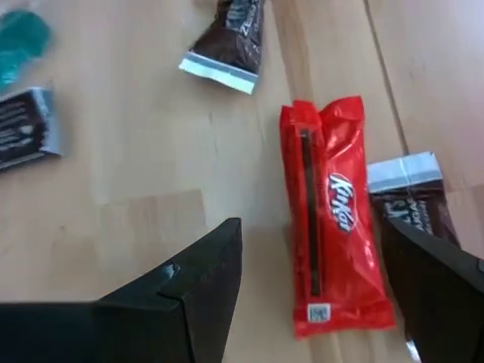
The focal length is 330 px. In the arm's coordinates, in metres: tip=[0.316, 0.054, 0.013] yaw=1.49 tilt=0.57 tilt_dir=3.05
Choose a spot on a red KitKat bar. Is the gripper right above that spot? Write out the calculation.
Red KitKat bar: at (334, 211)
Going straight down, the gripper lands at: (317, 235)
Error right in the picture ≈ 0.005 m
Error up in the picture ≈ 0.009 m
Picture right, in the arm's axes = (cos(yaw), sin(yaw)) = (cos(1.49), sin(1.49)) = (0.081, 0.997)
Picture up, in the arm's axes = (-sin(yaw), cos(yaw)) = (-0.997, 0.081)
Move = error right × picture right + error up × picture up = 0.005 × (0.081, 0.997) + 0.009 × (-0.997, 0.081) = (-0.009, 0.006) m
Goal = tip + move = (0.316, 0.054) + (-0.009, 0.006) = (0.307, 0.060) m
Distance to move = √((-0.009)² + 0.006²) = 0.011 m
Lined up (within 0.02 m)? 0.011 < 0.02, so yes
